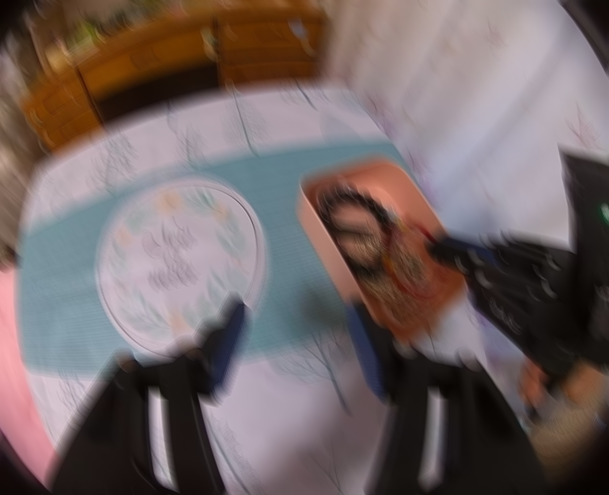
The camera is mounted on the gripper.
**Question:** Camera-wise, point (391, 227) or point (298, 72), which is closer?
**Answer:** Point (391, 227)

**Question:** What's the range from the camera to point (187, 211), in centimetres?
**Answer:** ~24.1 cm

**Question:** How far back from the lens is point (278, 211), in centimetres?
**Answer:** ~25.5 cm

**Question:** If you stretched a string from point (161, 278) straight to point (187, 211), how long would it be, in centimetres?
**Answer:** ~8.0 cm

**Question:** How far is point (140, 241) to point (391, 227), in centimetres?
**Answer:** ~27.9 cm

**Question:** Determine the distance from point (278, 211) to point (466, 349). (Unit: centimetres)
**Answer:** ~29.3 cm

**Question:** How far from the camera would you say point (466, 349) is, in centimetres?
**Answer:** ~21.6 cm

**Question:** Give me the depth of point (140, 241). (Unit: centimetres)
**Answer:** ~22.0 cm

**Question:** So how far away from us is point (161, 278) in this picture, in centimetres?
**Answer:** ~20.9 cm

